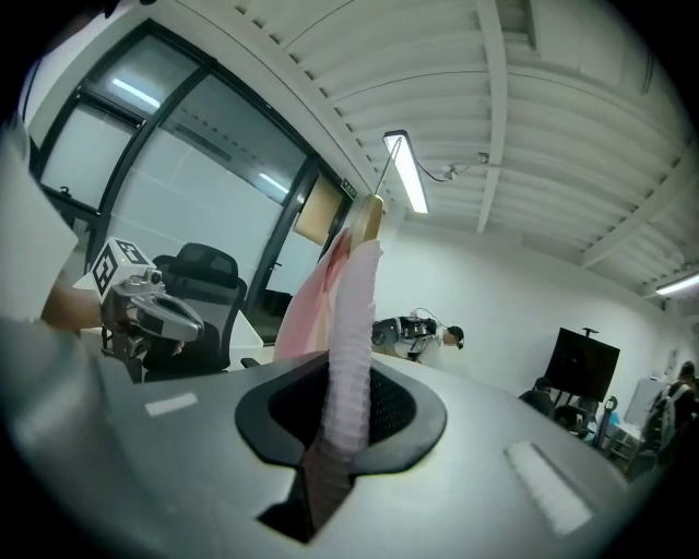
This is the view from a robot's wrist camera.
Input: Distance from the surface at (x=425, y=217) to the surface at (x=480, y=281)?
1) 1.36 meters 2) 0.93 meters
Output: 1
Input: distance camera the surface at (x=425, y=217)
1) 1.46 meters 2) 2.63 meters
Output: 2
Input: What's the z-distance of the surface at (x=406, y=288) from the camera?
1) 2.52 meters 2) 1.34 meters
Output: 1
Input: Which one's nearer, the surface at (x=398, y=290) or the surface at (x=286, y=193)?
1) the surface at (x=286, y=193) 2) the surface at (x=398, y=290)
Output: 1
Input: Which one is closer to the lens, the surface at (x=200, y=349) or the surface at (x=400, y=232), in this image?
1) the surface at (x=400, y=232) 2) the surface at (x=200, y=349)
Output: 2
Input: Less than 5 meters from the camera: is that where the surface at (x=480, y=281) is?
1) No 2) Yes
Output: 2
Input: What's the straight distance from the surface at (x=200, y=349) over to the surface at (x=400, y=232)?
1) 5.96 meters 2) 11.89 meters 3) 23.73 meters 4) 2.99 meters
Output: 4
